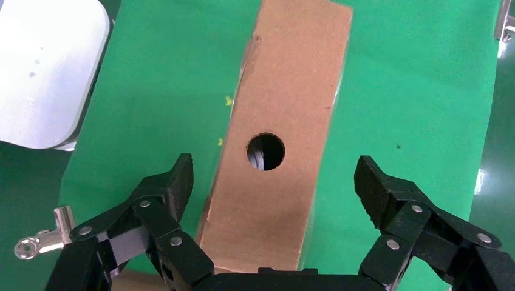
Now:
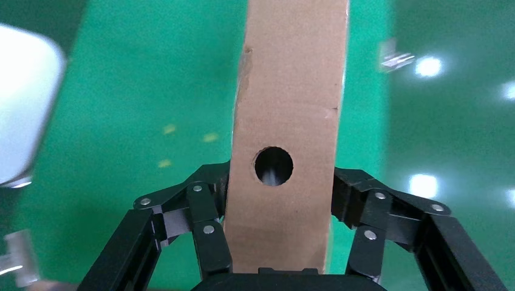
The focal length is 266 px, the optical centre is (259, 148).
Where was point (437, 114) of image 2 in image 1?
out of view
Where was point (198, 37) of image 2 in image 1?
out of view
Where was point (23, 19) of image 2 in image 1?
out of view
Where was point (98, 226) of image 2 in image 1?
hidden
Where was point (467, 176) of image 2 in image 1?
out of view
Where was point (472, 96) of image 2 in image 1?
out of view
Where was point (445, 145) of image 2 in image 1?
out of view
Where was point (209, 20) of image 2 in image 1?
out of view
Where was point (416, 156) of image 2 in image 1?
out of view
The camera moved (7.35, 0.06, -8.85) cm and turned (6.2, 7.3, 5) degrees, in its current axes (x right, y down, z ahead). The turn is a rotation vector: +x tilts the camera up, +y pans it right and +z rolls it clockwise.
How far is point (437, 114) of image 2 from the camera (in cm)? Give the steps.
Match in image 1: out of view, so can't triangulate
Estimated depth ≈ 57.2 cm
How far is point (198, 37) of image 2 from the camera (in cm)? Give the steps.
Match in image 1: out of view, so can't triangulate
Estimated depth ≈ 48.3 cm
